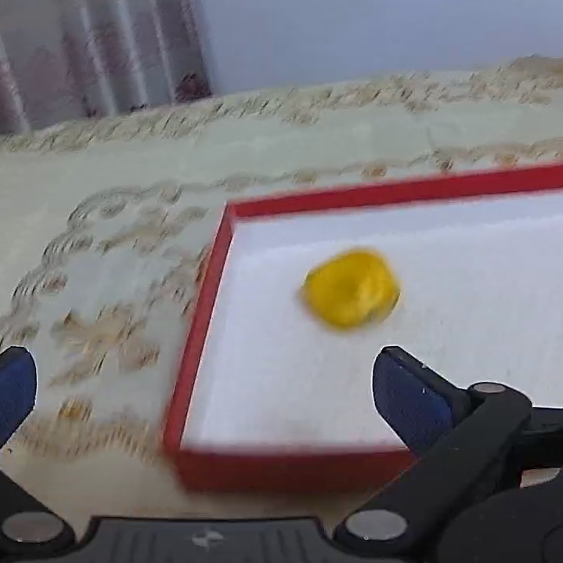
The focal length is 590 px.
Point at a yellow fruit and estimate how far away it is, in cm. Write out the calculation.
Location: (351, 288)
Opposite edges: (312, 311), (391, 271)
Size in pixels = √((391 - 312)² + (311 - 271)²) = 89 px
Actual size ≈ 4.3 cm
Depth = focal length × actual size / size in pixels = 590 × 4.3 / 89 = 28.5 cm
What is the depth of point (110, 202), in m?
0.476
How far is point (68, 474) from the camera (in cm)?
22.9
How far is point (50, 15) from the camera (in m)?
1.061
